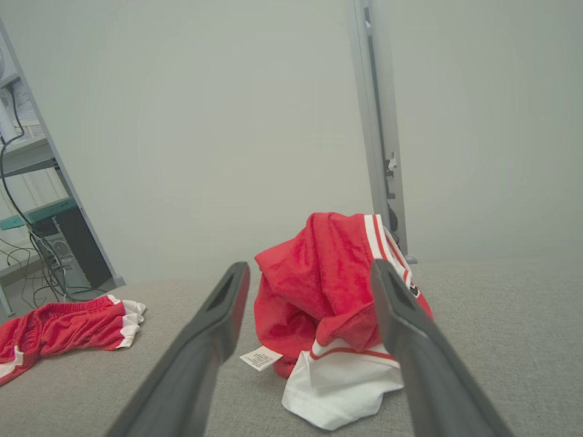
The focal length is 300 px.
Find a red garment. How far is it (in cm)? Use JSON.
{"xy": [315, 298], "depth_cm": 24.3}
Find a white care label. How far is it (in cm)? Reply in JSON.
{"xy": [261, 357], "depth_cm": 26.3}
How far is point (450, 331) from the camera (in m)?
0.291
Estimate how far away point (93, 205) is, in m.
0.974
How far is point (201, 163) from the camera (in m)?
0.798
